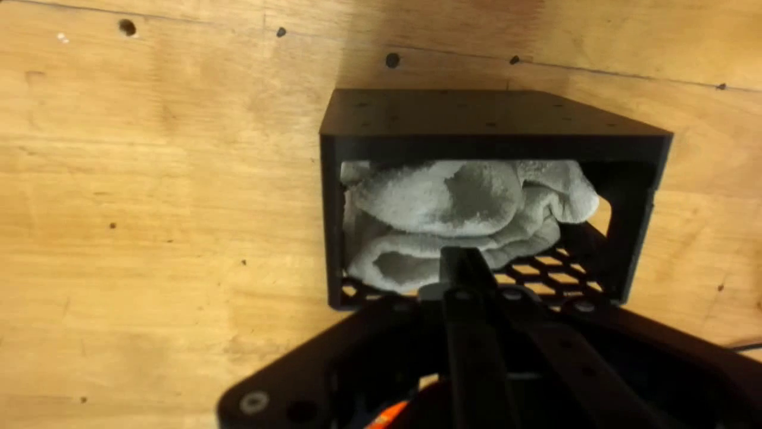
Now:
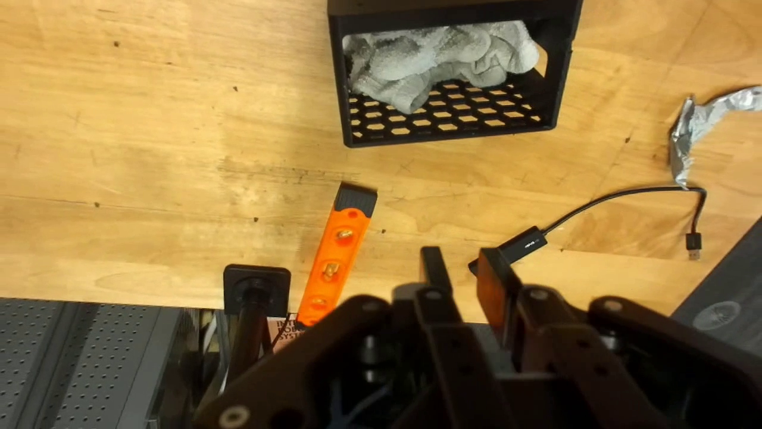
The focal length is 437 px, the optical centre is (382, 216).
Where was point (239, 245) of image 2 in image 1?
out of view
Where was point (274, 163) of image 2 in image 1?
[289, 341]
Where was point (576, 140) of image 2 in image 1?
[655, 292]
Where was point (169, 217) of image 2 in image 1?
[167, 409]
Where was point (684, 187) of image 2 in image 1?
out of view
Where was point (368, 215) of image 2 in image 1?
hidden
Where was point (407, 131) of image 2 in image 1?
hidden
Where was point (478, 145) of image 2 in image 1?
hidden
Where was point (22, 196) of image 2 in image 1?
[1, 395]
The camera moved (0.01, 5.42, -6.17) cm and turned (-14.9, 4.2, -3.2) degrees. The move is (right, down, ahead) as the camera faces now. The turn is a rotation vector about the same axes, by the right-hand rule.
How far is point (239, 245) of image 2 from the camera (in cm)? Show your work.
Match in image 1: out of view, so can't triangulate
Depth by eye ≈ 48.9 cm
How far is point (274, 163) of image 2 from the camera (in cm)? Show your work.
Match in image 1: (289, 341)
Lens distortion: small
Corrected for the turn = (289, 341) rotated by (14.9, -4.2, 3.2) degrees = (255, 219)
Parallax in y = 219 - 163 = 56 px
Pixels from centre = 219 - 216 = 3 px
Depth = (focal length × move down - pixels from centre × move ahead) / parallax = (437 × 5.42 - 3 × (-6.17)) / 56 = (2368.54 - (-18.51)) / 56 = 2387.05 / 56 = 42.6 cm
